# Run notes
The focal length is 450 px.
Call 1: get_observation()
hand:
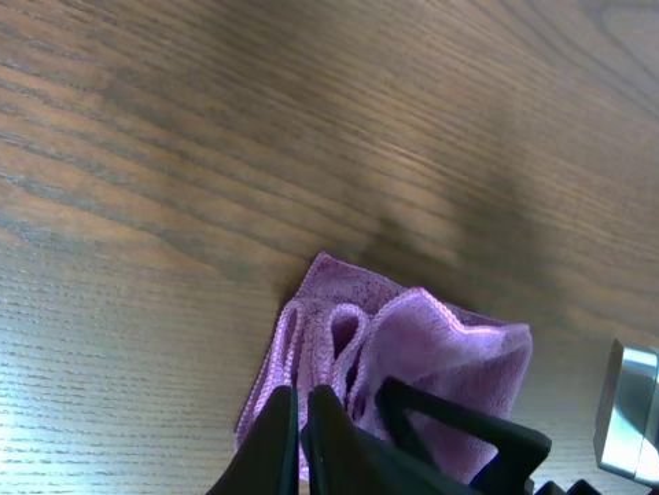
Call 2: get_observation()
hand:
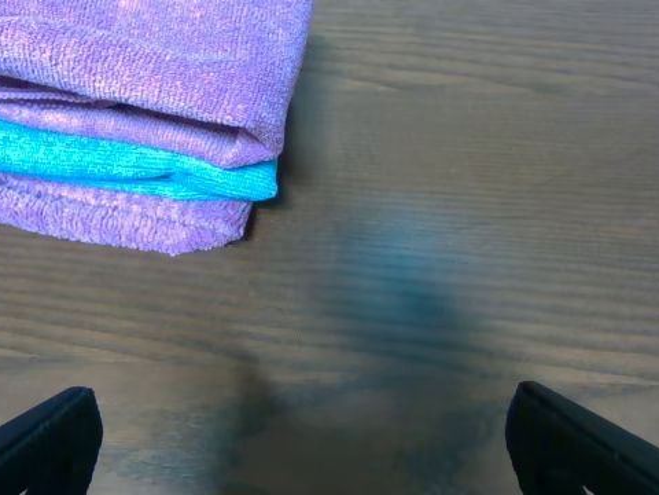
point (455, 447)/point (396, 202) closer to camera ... point (455, 447)
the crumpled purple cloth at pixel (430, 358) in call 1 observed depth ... 243 millimetres
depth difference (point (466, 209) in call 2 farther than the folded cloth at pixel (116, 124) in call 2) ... 60 millimetres
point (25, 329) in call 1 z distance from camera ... 178 millimetres
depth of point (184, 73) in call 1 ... 205 millimetres
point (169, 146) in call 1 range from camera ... 203 millimetres
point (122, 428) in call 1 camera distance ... 198 millimetres
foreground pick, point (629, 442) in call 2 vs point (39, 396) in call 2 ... point (629, 442) in call 2
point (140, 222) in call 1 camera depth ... 198 millimetres
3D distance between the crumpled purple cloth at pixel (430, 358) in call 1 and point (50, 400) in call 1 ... 185 millimetres
